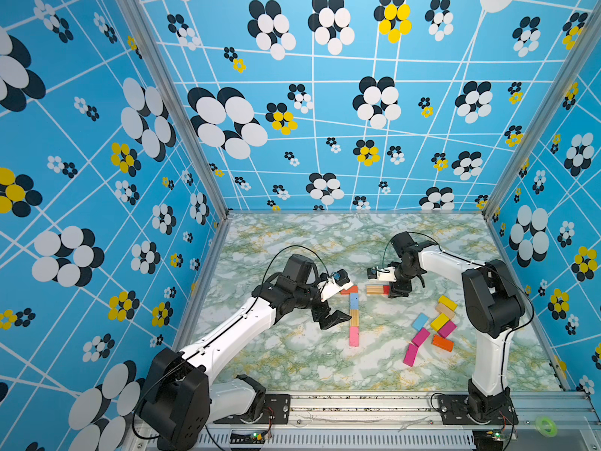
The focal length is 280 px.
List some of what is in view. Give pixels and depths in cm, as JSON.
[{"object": "natural wood block", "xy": [371, 289], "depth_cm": 97.6}, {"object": "pink block", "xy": [354, 332], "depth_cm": 88.5}, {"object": "orange block", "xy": [437, 340], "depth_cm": 87.9}, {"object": "natural wood block", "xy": [441, 308], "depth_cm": 93.3}]
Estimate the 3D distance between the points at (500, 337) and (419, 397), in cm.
35.4
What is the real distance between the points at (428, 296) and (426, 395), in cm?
31.1
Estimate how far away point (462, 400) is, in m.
0.760
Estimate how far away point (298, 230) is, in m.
1.165
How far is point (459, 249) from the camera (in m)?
1.101
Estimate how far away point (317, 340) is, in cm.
87.8
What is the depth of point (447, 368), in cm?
82.4
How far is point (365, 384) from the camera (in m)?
0.796
